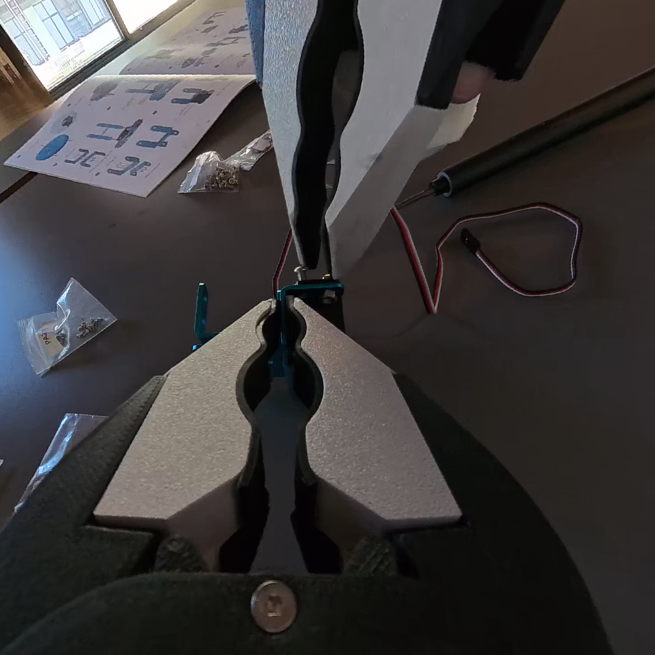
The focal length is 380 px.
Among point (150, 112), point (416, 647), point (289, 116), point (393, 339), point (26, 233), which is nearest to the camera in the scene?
point (416, 647)

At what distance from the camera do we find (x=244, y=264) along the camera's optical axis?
252 mm

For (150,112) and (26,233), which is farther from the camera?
(150,112)

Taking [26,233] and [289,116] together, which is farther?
[26,233]

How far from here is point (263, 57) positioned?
0.132 m

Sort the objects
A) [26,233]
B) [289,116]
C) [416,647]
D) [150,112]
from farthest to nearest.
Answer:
[150,112] > [26,233] > [289,116] > [416,647]

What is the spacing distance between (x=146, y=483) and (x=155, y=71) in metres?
0.602

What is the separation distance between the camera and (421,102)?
105mm

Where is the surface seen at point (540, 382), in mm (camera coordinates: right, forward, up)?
(88, 174, -24)

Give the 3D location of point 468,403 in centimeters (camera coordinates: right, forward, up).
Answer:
(5.9, 17.3, -3.4)

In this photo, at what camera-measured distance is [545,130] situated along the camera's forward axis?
0.249 metres

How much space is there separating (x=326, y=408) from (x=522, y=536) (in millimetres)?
41

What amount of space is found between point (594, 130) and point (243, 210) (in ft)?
0.761

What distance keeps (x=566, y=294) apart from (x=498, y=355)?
0.047m

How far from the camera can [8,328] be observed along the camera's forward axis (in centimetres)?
25.8

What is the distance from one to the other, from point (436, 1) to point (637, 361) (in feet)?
0.510

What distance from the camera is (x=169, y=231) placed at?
290 millimetres

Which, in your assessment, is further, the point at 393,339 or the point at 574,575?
the point at 393,339

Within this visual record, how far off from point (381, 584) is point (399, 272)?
0.187 m

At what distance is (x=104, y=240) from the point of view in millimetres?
301

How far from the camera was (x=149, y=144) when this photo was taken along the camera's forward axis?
1.243 ft

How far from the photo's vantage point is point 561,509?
0.476ft

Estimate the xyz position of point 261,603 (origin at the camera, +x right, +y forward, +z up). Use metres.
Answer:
(-0.009, 0.050, -0.037)
